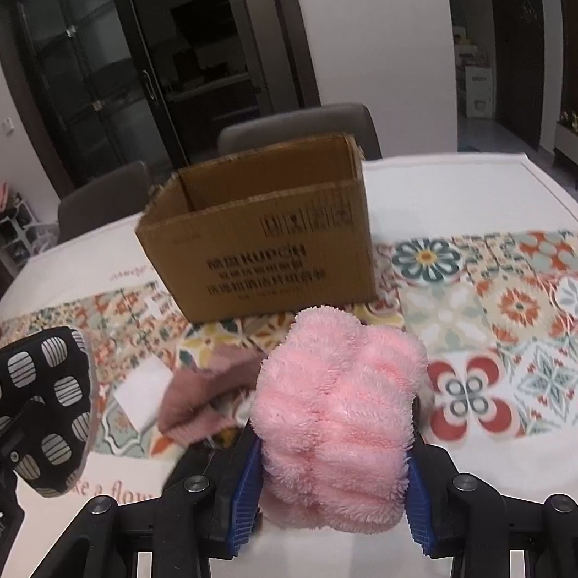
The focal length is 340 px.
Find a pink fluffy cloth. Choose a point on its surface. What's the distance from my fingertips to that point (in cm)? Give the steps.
Where the fingertips would meet: pixel (332, 423), depth ~ 12.9 cm
Pink fluffy cloth: pixel (331, 411), depth ~ 9.7 cm
Forward = object depth - fingertip depth = 9.7 - 12.9 = -3.2 cm
Right of the fingertips ~ -0.1 cm
Down from the fingertips ~ -1.3 cm
Total distance = sqrt(forward**2 + right**2 + down**2) = sqrt((-3.2)**2 + (-0.1)**2 + (-1.3)**2) = 3.5 cm
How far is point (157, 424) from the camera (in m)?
0.302
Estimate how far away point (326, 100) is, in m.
1.191
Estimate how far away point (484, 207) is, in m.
0.472
